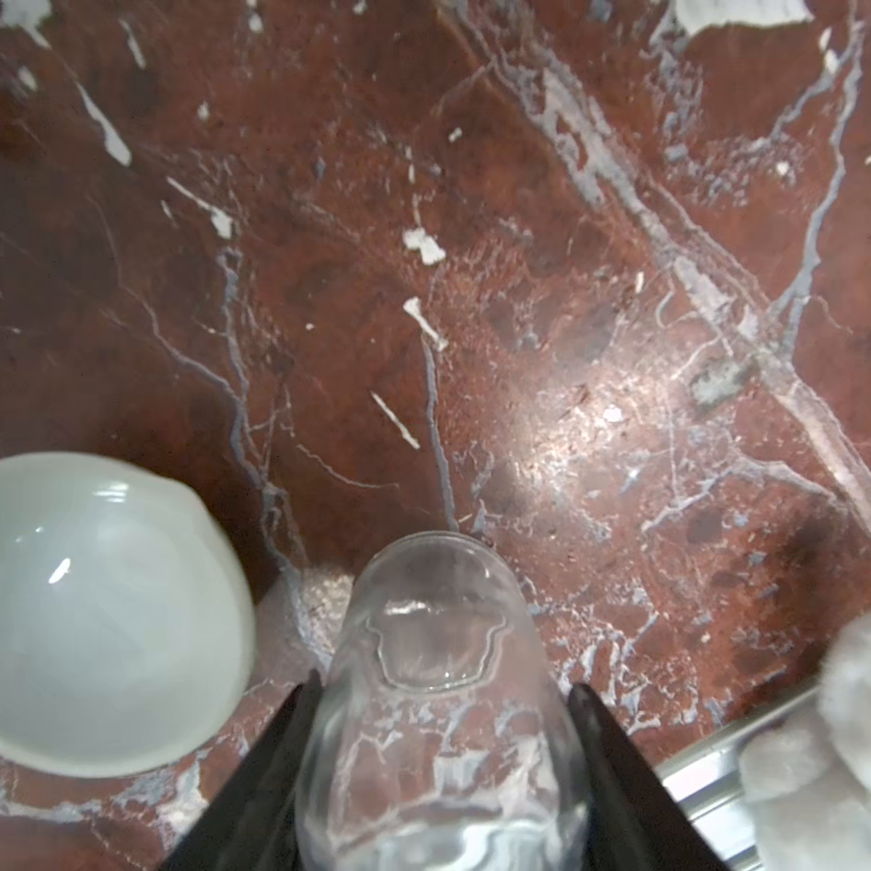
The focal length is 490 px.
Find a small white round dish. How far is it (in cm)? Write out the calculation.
Location: (67, 610)
Edges: (69, 452), (69, 777)
Size in pixels = 777 - 452 = 325 px
True size: about 6.7 cm
Distance = focal length * true size / size in pixels = 490 * 6.7 / 325 = 10.1 cm
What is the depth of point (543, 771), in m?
0.066
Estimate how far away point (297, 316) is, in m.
0.104
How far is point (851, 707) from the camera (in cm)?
10.7
